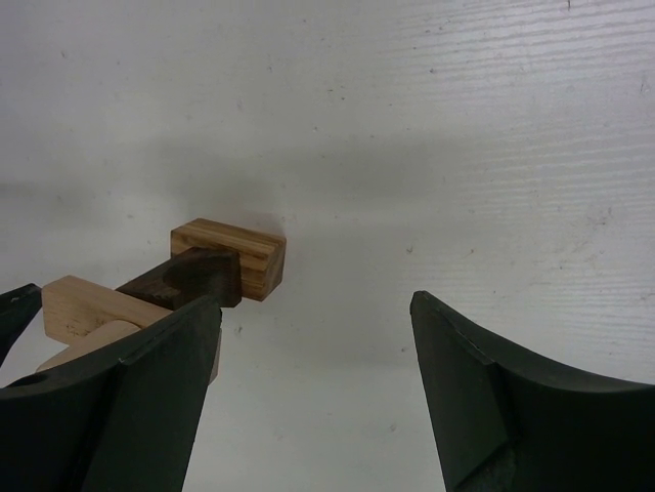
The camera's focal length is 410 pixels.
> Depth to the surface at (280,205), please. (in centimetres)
about 23.4 cm
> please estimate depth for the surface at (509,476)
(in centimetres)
about 7.1 cm
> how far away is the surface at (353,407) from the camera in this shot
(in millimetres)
about 266 mm
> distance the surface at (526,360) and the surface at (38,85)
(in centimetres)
about 30.8 cm
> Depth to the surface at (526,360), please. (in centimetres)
about 8.2 cm
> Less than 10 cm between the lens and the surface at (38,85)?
nope
